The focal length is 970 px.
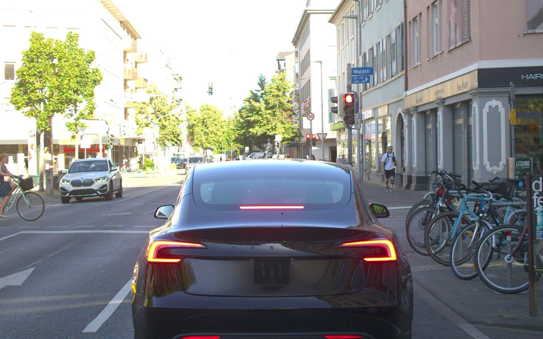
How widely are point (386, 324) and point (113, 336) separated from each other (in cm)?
316

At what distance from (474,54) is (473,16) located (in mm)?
1134

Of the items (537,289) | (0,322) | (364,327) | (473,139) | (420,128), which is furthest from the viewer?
(420,128)

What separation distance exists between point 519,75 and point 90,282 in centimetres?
1825

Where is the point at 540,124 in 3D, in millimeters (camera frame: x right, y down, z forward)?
(9026, -1377, 32287)

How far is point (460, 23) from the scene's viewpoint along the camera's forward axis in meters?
30.7

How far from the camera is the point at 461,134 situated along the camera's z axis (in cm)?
3229

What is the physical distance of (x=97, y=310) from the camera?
953cm

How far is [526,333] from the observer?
8215mm

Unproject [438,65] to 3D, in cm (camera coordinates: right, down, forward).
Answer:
(605, -357, 3472)

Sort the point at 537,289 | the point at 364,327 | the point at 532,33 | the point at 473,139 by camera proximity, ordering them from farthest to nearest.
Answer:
the point at 473,139, the point at 532,33, the point at 537,289, the point at 364,327

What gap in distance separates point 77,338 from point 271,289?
9.30 feet

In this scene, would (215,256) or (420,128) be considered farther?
(420,128)

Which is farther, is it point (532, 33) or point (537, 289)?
point (532, 33)

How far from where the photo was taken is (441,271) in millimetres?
12204

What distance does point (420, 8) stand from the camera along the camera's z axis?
38346mm

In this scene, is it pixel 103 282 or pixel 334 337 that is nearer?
pixel 334 337

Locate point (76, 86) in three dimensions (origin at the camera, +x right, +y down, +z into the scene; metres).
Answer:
(-8.77, -3.63, 44.08)

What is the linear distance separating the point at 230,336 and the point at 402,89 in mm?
38367

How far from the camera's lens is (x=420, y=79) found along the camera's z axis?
38458mm

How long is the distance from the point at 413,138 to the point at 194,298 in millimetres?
34185

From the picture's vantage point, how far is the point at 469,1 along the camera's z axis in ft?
96.7

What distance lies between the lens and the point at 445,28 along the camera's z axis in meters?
34.2
